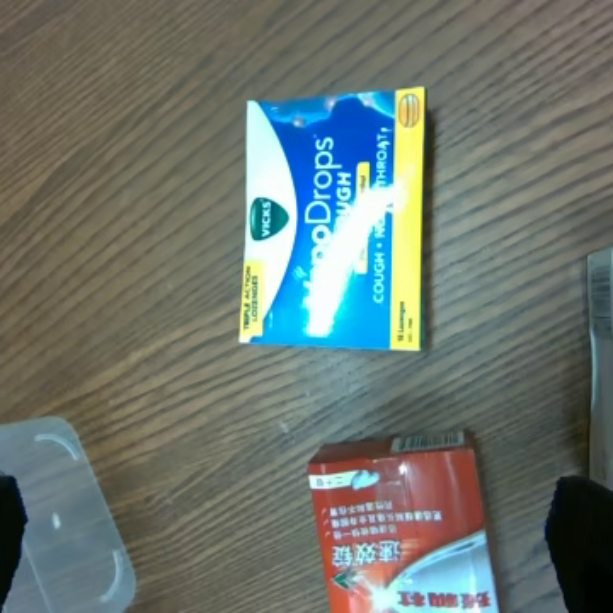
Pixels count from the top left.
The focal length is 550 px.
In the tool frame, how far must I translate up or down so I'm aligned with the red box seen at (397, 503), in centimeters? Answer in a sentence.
The gripper's vertical error to the red box seen at (397, 503), expressed in its own frame, is 9.8 centimeters down.
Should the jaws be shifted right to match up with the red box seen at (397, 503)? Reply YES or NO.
YES
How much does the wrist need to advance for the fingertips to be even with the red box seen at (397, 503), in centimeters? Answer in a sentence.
For the fingertips to be even with the red box seen at (397, 503), the arm must advance 10.1 centimeters.
